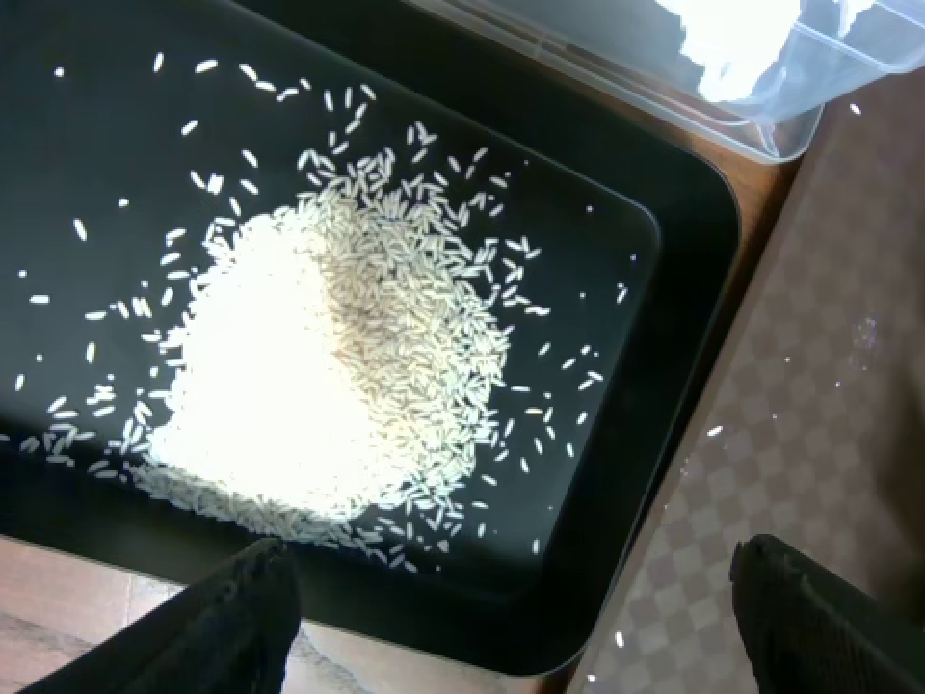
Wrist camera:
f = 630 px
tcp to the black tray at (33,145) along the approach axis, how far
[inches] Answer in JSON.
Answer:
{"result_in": 5.4}
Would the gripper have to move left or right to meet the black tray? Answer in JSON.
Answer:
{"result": "left"}
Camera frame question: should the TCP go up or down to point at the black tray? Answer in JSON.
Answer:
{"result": "up"}
